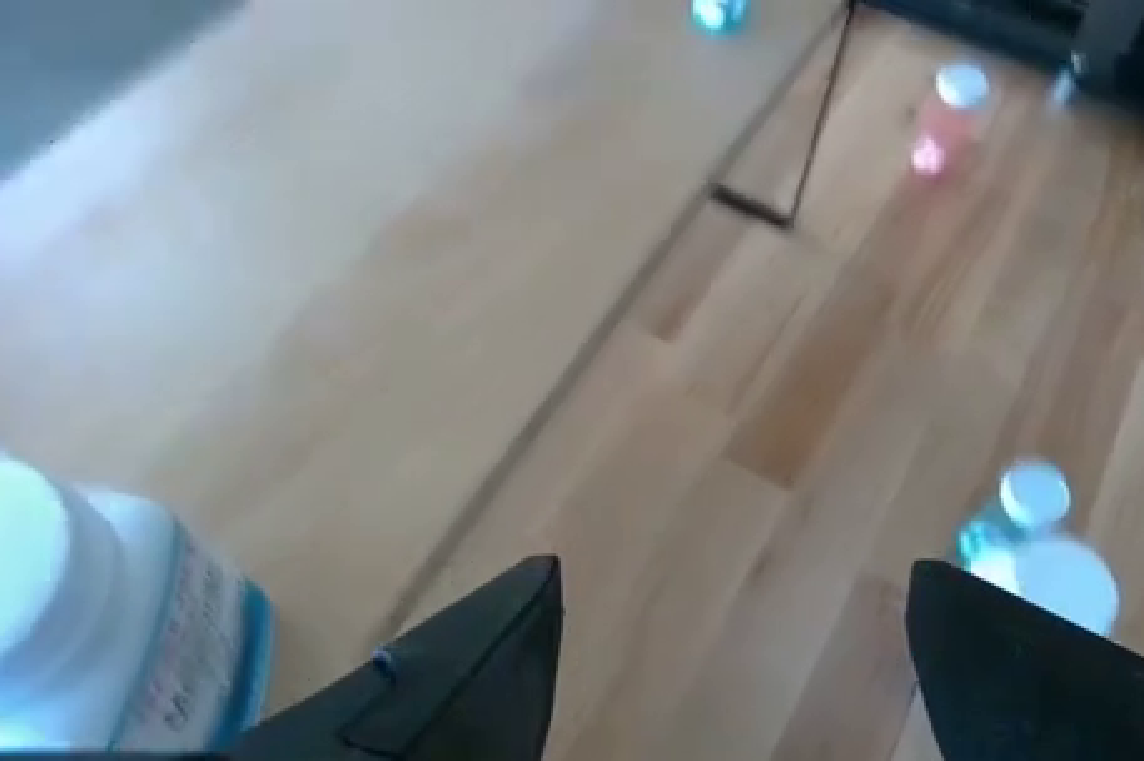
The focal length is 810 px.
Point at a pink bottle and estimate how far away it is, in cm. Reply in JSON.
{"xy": [952, 111], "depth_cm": 45.5}
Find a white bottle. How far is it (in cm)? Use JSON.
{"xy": [73, 634], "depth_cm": 12.3}
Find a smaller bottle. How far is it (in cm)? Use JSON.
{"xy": [1030, 504], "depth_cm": 32.4}
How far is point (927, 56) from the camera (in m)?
0.551
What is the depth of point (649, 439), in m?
0.398
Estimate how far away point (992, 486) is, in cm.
39.8
